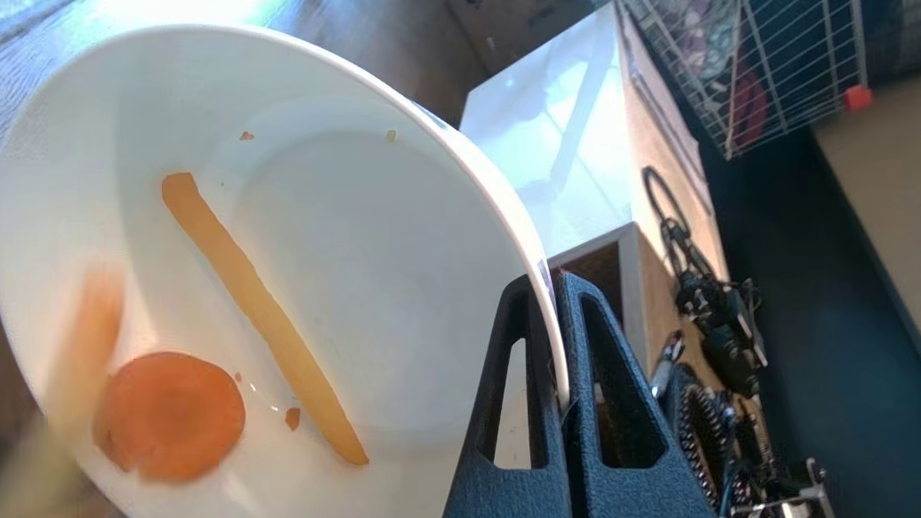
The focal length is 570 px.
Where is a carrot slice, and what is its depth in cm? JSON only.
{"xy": [170, 416], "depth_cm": 13.9}
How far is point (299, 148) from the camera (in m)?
0.133
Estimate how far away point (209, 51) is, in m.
0.101
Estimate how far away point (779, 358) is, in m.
0.911
